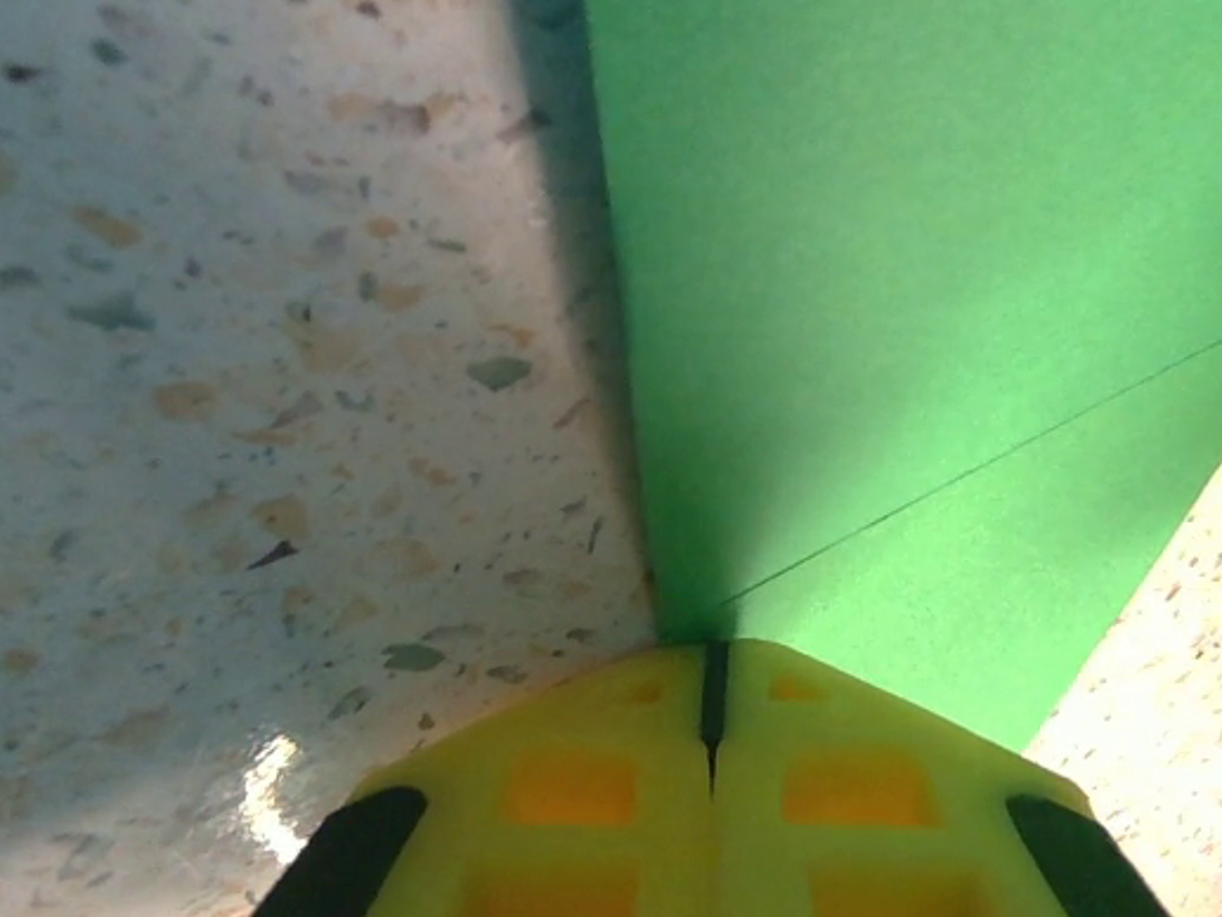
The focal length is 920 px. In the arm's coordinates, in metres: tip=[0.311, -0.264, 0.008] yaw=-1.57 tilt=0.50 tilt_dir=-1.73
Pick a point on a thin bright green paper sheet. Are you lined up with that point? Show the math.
Thin bright green paper sheet: pixel (1001, 90)
Where the gripper would land: (706, 680)
Offset right in the picture ≈ 0.025 m
Offset up in the picture ≈ 0.057 m
Picture right, in the arm's axes = (cos(yaw), sin(yaw)) = (cos(-1.57), sin(-1.57)) = (0.001, -1.000)
Picture up, in the arm's axes = (-sin(yaw), cos(yaw)) = (1.000, 0.001)
Move = offset right · picture right + offset up · picture up = 0.025 · (0.001, -1.000) + 0.057 · (1.000, 0.001) = (0.057, -0.025) m
New position = tip + move = (0.311, -0.264) + (0.057, -0.025) = (0.368, -0.289) m
Distance to move = √(0.057² + (-0.025)²) = 0.062 m
Lined up (within 0.02 m)? 0.062 ≥ 0.02, so no
